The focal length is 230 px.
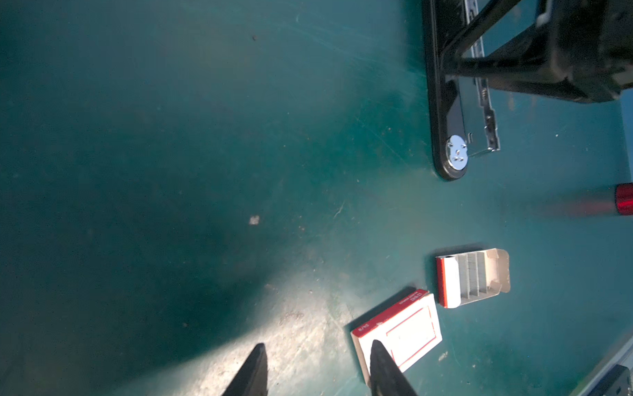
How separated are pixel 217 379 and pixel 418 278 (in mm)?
153

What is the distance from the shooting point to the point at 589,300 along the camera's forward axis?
296mm

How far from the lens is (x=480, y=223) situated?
0.219 meters

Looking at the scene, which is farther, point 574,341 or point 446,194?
point 574,341

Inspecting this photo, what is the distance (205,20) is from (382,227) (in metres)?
0.164

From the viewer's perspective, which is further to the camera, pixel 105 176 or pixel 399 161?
pixel 399 161

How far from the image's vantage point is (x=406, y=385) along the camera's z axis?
0.220ft

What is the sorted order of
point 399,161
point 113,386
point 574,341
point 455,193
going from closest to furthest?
point 113,386 → point 399,161 → point 455,193 → point 574,341

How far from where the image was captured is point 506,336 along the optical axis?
0.724 feet

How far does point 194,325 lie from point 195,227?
4.8 centimetres

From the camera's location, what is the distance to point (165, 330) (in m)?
0.113

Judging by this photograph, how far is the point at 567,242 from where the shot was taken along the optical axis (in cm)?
28.3

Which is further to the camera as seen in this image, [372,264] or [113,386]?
[372,264]

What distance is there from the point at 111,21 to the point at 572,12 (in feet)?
0.712

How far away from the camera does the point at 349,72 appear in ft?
0.570

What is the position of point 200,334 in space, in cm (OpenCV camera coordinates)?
(-6.1, 6.8, 11.9)

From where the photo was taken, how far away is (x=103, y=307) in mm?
105

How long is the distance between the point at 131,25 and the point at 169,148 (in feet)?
0.194

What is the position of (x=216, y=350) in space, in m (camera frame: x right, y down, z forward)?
(-0.054, 0.077, 0.121)

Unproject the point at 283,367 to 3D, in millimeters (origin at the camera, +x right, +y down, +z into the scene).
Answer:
(-20, 95, 134)

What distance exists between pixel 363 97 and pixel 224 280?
0.491 feet

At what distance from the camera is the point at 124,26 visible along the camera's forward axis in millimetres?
121

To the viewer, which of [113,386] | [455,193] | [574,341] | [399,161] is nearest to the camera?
[113,386]
